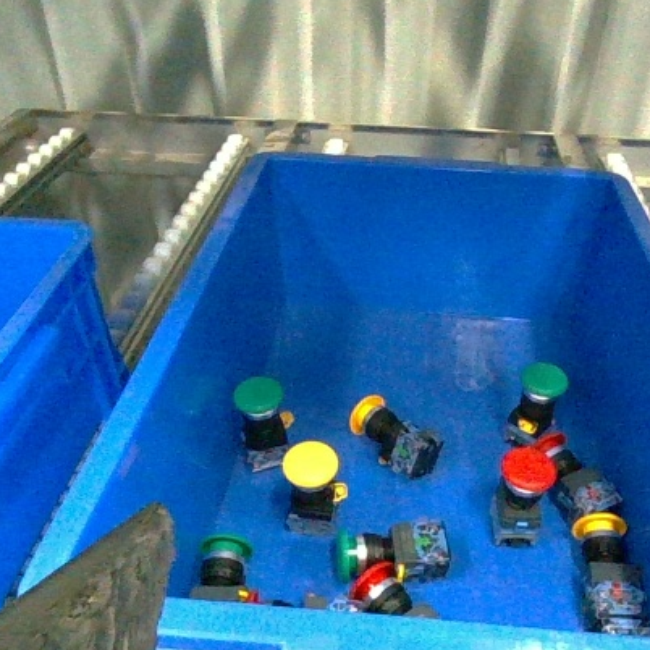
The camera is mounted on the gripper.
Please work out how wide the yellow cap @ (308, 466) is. 3.9 centimetres
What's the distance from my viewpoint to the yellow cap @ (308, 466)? 44.8 centimetres
